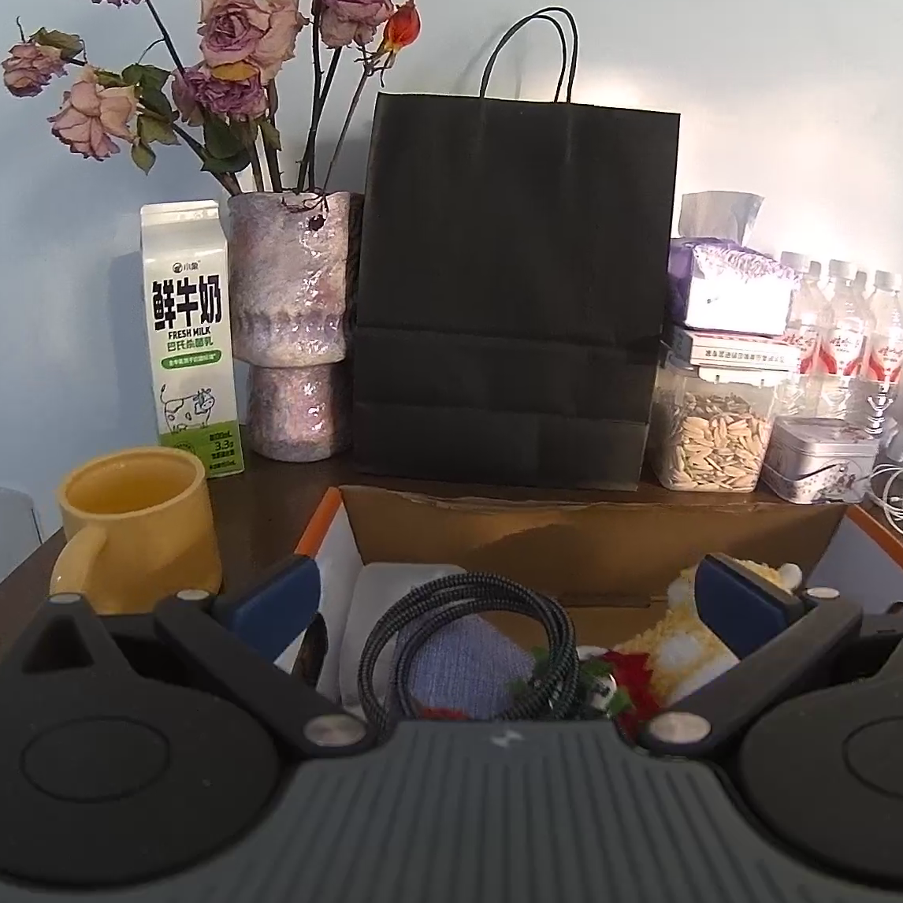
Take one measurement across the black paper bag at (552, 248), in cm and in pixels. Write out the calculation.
True size ≈ 24.7 cm
Opposite edges: (362, 232), (666, 258)
Size in pixels = √((666 − 362)² + (258 − 232)²) = 305 px
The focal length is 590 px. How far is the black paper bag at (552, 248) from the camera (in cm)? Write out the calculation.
Depth = focal length × true size ÷ size in pixels = 590 × 24.7 ÷ 305 = 47.8 cm
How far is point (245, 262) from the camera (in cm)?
44.3
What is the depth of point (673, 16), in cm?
48.3
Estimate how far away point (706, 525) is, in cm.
33.6
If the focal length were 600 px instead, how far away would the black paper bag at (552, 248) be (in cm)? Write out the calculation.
Depth = focal length × true size ÷ size in pixels = 600 × 24.7 ÷ 305 = 48.6 cm
